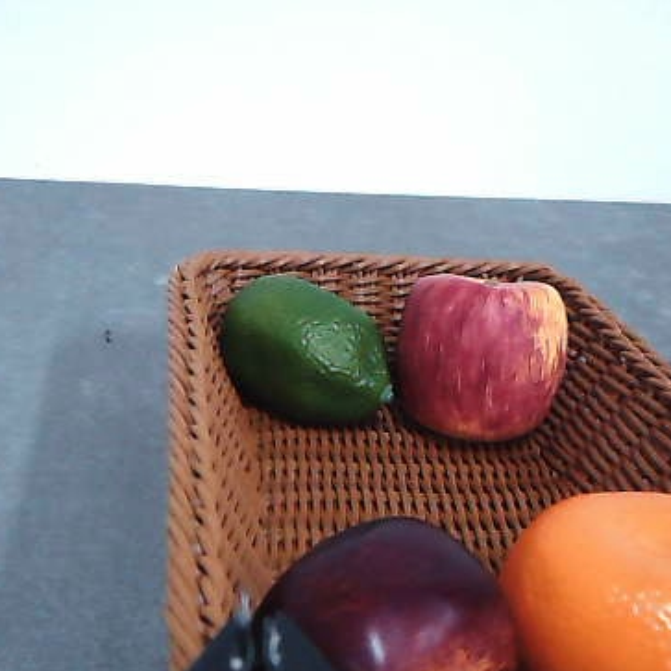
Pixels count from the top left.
1. Is the basket seen at x=206, y=479 to the right of the red-yellow apple seen at x=481, y=357 or to the left of it, in the image?
A. right
B. left
B. left
2. Quick check: is the green lime-like fruit seen at x=304, y=352 more than 30 millimetres wide?
A. Yes
B. No
A. Yes
3. To get the basket seen at x=206, y=479 to the dark red fruit seen at x=396, y=627, which way does it have to go in the frame: down or up?
A. down
B. up
A. down
4. Compared to the dark red fruit seen at x=396, y=627, does the basket seen at x=206, y=479 lie to the left or the right in this wrist-camera image?
A. left
B. right
A. left
5. Horizontal direction for moving the green lime-like fruit seen at x=304, y=352 to the red-yellow apple seen at x=481, y=357? (left/right)
A. left
B. right
B. right
6. Which direction, right or left, would a robot push the green lime-like fruit seen at x=304, y=352 to get it to the orange seen at x=651, y=612?
A. right
B. left
A. right
7. Against the red-yellow apple seen at x=481, y=357 as a reference, what is the depth of the orange seen at x=651, y=612 relative to the camera? Choose farther or closer.
A. farther
B. closer
B. closer
8. If the robot picked up the dark red fruit seen at x=396, y=627 and carried it over to the red-yellow apple seen at x=481, y=357, would it move up or down in the image?
A. down
B. up
B. up
